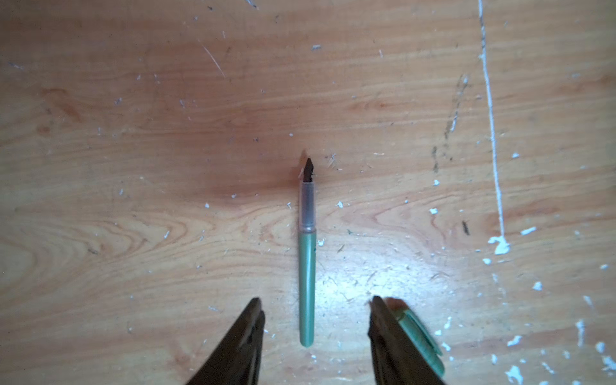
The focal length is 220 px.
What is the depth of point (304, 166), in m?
0.136
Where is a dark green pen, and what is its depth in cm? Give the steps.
Pixel: (307, 283)
Endpoints: (307, 158), (307, 347)
Apparent size = 347 - 158 = 189 px
Real size: about 12.3 cm
Distance = focal length * real size / apparent size = 220 * 12.3 / 189 = 14.3 cm
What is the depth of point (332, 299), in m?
0.156
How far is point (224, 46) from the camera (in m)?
0.126
